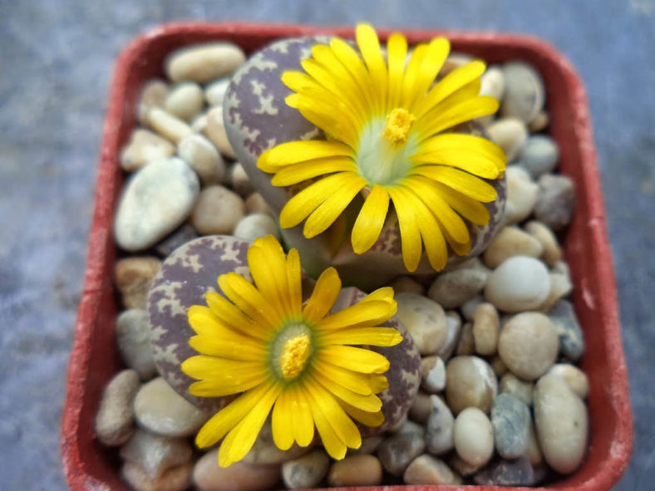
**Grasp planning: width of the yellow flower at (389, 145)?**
34 mm.

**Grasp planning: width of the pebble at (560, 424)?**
8 mm.

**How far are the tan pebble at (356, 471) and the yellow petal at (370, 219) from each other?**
40 mm.

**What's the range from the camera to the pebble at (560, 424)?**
145 mm.

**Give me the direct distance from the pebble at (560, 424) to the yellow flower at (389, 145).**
51 mm.

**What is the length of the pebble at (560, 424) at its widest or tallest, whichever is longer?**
15 mm.

